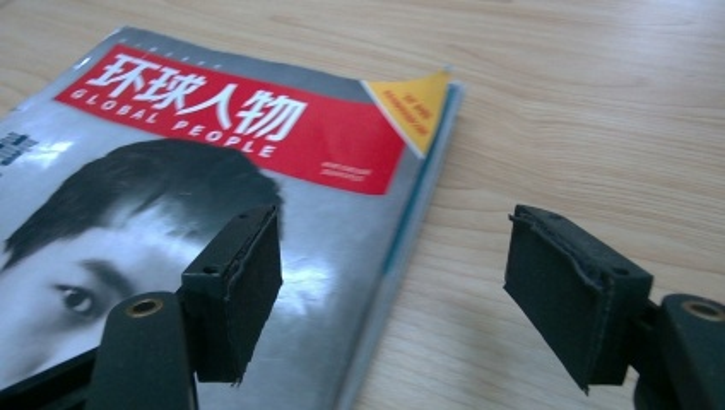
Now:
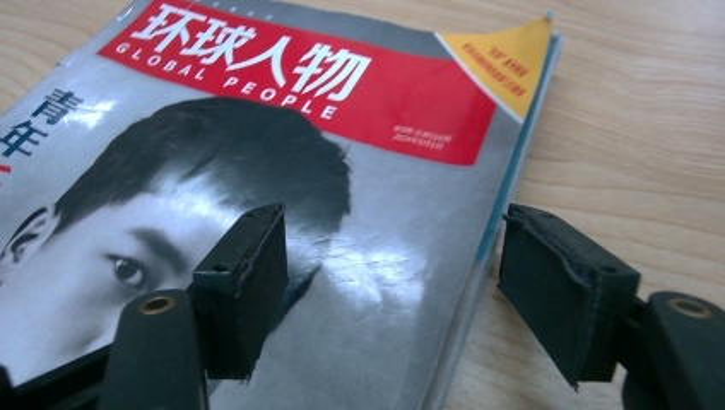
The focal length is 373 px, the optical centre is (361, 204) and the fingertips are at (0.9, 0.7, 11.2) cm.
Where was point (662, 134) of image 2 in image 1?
[545, 164]
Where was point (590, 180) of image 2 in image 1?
[488, 204]
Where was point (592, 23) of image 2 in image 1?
[494, 72]
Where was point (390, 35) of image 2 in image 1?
[323, 82]
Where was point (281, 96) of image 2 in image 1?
[225, 137]
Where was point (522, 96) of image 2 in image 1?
[425, 136]
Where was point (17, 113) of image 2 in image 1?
out of view
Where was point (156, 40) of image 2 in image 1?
[111, 86]
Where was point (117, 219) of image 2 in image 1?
[68, 252]
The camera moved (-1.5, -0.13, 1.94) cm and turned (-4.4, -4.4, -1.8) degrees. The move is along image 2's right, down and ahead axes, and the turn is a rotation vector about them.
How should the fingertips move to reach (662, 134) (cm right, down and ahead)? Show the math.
Match in image 1: (545, 164)
Lens distortion: small
Without the rotation = (545, 164) rotated by (4.4, 4.4, 1.8) degrees = (586, 139)
Shift in x = 586 - 662 = -76 px
Pixels from centre = 586 - 361 = 225 px
Depth = (focal length * move right - pixels from centre * move ahead) / shift = (373 * (-1.5) - 225 * 1.94) / (-76) = (-559.5 - 436.5) / (-76) = -996 / (-76) = 13.1 cm
Right of the camera = (x - centre x) * depth / focal length = (662 - 361) * 13.1 / 373 = 10.6 cm
Down from the camera = (y - centre y) * depth / focal length = (134 - 204) * 13.1 / 373 = -2.5 cm
From the fingertips = (right, down, depth) - fingertips = (10.6, -2.5, 13.1) - (0.9, 0.7, 11.2) = (9.7, -3.2, 1.9) cm
If I closed now, would that point be between the fingertips? no
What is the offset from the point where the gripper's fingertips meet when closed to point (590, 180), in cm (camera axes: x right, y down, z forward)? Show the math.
Match in image 1: (488, 204)
Lens distortion: small
Without the rotation = (488, 204) rotated by (4.4, 4.4, 1.8) degrees = (522, 179)
Shift in x = 522 - 590 = -68 px
Pixels from centre = 522 - 361 = 161 px
Depth = (focal length * move right - pixels from centre * move ahead) / shift = (373 * (-1.5) - 161 * 1.94) / (-68) = (-559.5 - 312.34) / (-68) = -871.84 / (-68) = 12.8 cm
Right of the camera = (x - centre x) * depth / focal length = (590 - 361) * 12.8 / 373 = 7.9 cm
Down from the camera = (y - centre y) * depth / focal length = (180 - 204) * 12.8 / 373 = -0.8 cm
From the fingertips = (right, down, depth) - fingertips = (7.9, -0.8, 12.8) - (0.9, 0.7, 11.2) = (7.0, -1.5, 1.6) cm
If I closed now, would that point be between the fingertips? no
